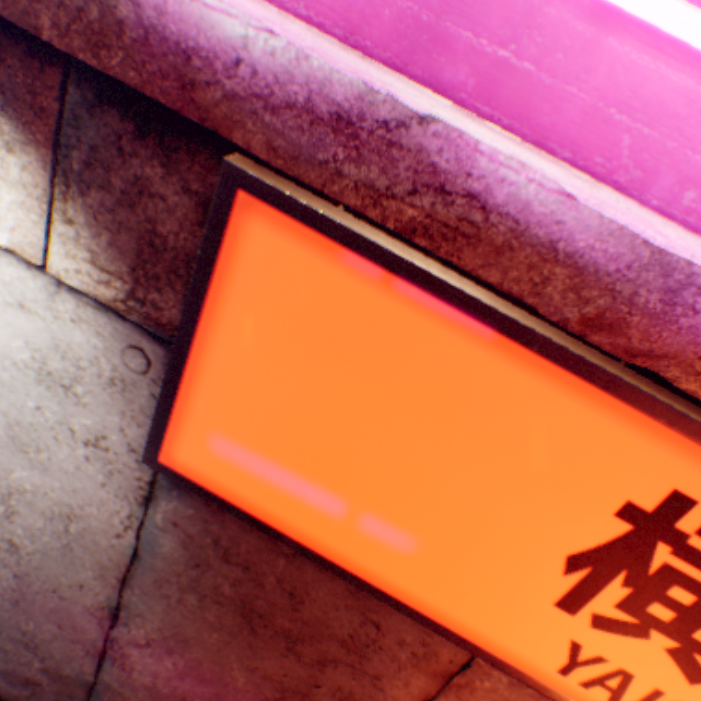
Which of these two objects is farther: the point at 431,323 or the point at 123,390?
the point at 123,390

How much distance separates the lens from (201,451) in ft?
9.57

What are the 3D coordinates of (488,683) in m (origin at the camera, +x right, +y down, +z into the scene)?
(0.77, 1.85, 3.17)

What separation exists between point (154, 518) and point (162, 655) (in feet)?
4.34

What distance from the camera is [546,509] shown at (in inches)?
94.5

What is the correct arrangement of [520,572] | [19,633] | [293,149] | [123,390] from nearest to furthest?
[293,149] → [520,572] → [123,390] → [19,633]

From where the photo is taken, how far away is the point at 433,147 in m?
1.91

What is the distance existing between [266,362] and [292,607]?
5.61 feet

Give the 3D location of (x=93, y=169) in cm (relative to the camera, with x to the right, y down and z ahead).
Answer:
(-106, -74, 255)

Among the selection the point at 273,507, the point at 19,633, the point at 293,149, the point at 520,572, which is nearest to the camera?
the point at 293,149

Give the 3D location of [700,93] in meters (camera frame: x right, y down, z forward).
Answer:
(1.21, -0.88, 2.04)

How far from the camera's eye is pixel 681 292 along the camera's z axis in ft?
6.01

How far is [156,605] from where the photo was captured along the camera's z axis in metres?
3.88

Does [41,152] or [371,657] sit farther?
[371,657]

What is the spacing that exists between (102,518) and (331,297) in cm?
234

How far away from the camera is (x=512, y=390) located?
223cm

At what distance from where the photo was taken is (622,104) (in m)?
2.14

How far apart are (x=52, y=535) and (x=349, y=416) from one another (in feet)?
8.38

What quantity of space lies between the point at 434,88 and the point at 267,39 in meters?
0.70

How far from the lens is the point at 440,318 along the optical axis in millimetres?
2203

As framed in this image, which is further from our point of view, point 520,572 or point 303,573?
point 303,573

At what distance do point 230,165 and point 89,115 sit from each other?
2.26ft

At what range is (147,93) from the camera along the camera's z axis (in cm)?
216
